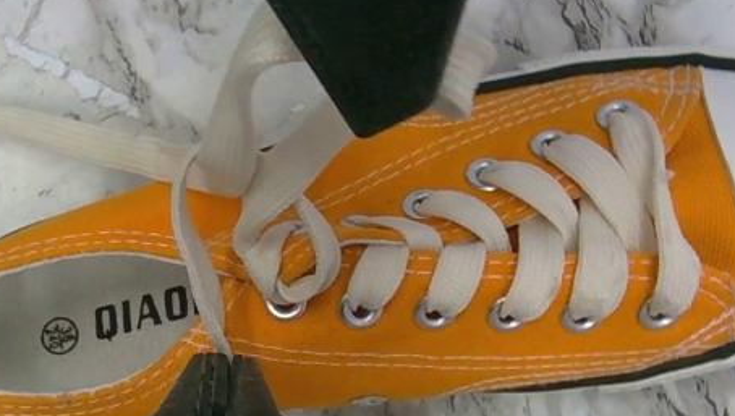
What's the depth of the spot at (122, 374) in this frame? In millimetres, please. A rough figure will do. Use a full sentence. Seen from the camera, the spot at (122, 374) lies at a depth of 186 millimetres.
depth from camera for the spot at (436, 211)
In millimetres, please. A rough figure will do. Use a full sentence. By my estimate, the spot at (436, 211) is 166 millimetres from the camera.
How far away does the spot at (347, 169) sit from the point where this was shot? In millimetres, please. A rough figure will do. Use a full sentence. In camera coordinates, the spot at (347, 169) has a depth of 179 millimetres.
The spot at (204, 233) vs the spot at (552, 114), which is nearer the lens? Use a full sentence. Looking at the spot at (204, 233) and the spot at (552, 114), what sits nearer the lens is the spot at (204, 233).
